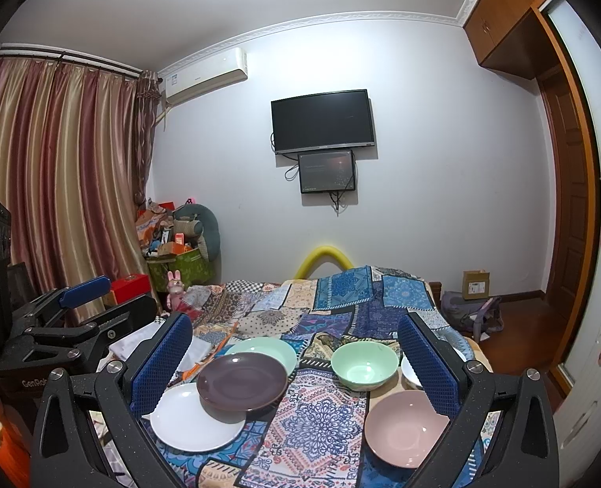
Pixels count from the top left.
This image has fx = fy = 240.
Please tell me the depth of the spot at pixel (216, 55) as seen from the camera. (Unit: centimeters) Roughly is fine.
158 cm.

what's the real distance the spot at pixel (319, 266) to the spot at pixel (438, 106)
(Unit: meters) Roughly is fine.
1.57 m.

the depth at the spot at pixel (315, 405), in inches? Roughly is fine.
15 in.

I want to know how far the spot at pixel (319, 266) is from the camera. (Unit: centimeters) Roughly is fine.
188 cm.

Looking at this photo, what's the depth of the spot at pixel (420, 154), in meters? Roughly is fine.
1.53 m.

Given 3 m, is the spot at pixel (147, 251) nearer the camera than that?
Yep.

